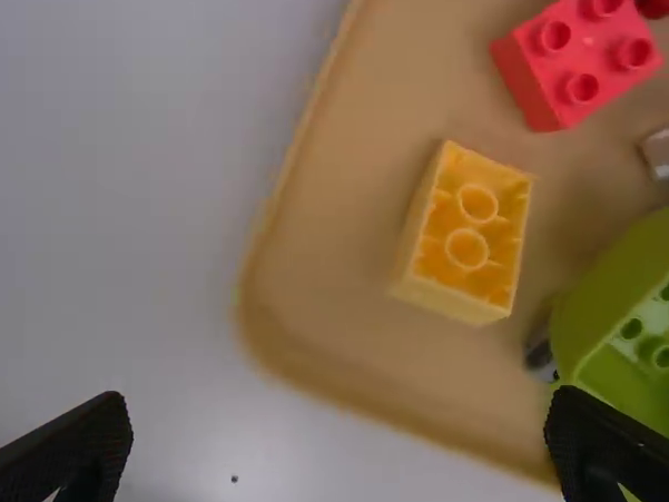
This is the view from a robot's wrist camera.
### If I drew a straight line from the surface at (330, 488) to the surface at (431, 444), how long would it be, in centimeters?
4.7 cm

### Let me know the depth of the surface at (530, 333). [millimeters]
164 mm

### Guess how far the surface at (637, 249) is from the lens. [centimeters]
12.7 cm

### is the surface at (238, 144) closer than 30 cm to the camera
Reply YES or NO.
YES

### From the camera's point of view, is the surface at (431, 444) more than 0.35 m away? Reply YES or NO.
NO

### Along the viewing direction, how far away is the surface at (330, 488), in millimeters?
182 mm

